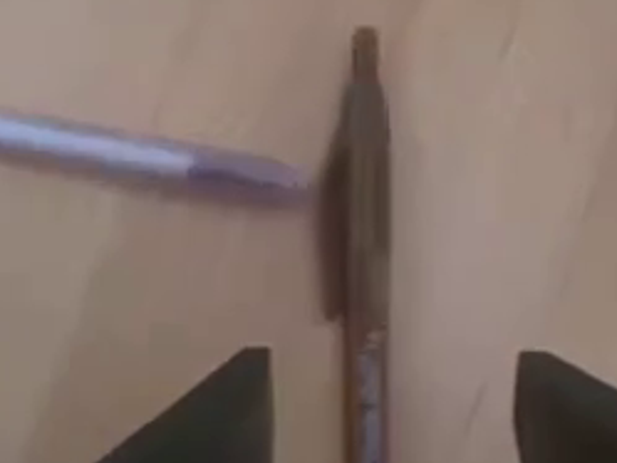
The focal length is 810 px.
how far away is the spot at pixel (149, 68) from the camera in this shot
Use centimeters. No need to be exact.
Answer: About 17 cm.
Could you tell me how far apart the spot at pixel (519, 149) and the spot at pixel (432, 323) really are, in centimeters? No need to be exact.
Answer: Straight line: 4 cm.
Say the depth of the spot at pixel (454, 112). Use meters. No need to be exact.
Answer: 0.18 m.
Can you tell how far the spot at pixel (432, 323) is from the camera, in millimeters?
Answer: 169 mm or so.
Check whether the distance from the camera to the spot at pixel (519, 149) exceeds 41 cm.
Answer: nope
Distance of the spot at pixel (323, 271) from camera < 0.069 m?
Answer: nope
